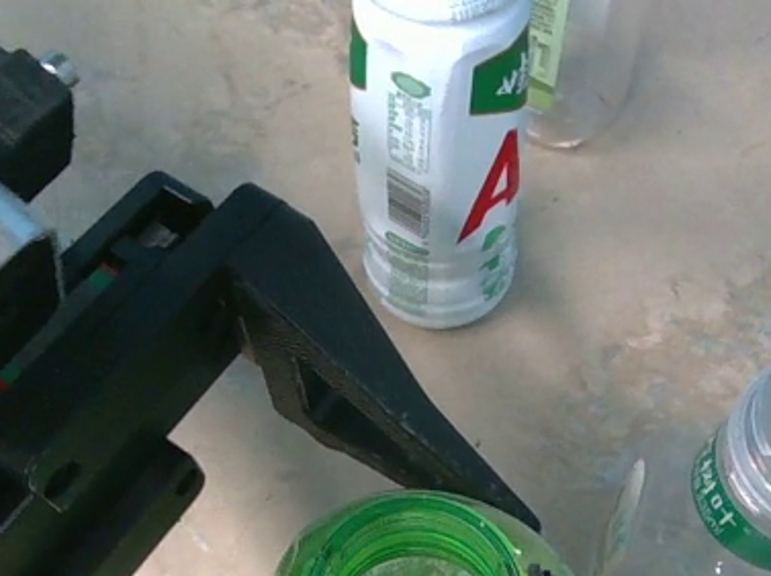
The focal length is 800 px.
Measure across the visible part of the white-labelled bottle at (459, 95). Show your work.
Actual size ≈ 5.3 cm
Edges: (352, 90), (524, 98)
Apparent size = sqrt((524 - 352)^2 + (98 - 90)^2) = 172 px
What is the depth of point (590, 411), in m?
0.335
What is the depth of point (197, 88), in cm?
43.2
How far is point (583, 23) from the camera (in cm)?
33.4
